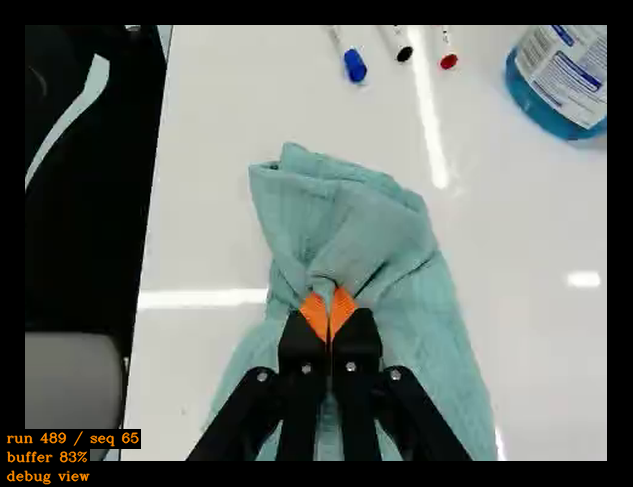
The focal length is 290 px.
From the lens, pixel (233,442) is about 3.8 in away.
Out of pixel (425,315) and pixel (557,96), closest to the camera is pixel (425,315).
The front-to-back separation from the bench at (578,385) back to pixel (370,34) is 4.5 in.
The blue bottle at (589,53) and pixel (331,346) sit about 10.9 in from each other.
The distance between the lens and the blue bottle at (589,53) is 7.9 in.
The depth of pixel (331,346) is 5.1 in.
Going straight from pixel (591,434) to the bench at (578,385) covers 1.3 in.
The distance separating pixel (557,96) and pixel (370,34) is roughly 7.4 in.
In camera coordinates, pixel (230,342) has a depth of 8.3 in.
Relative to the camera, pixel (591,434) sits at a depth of 7.1 in.
